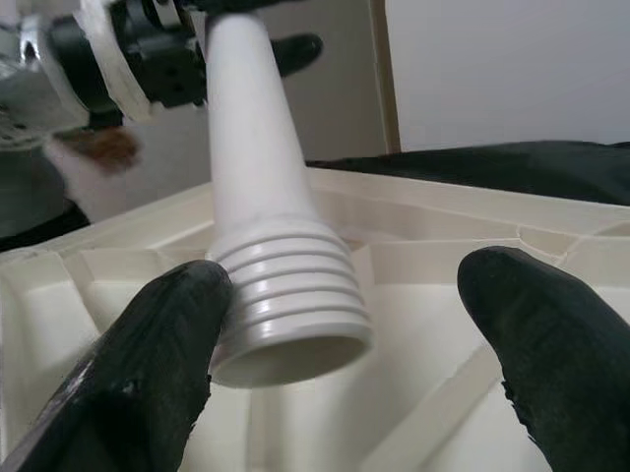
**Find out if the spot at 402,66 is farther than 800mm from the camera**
no

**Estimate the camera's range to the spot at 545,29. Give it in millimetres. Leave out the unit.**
382

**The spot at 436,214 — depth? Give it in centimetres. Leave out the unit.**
28

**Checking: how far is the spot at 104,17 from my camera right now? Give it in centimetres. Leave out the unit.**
19

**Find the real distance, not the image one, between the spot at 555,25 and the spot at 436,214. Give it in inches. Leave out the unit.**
10

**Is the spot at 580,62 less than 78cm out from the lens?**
yes

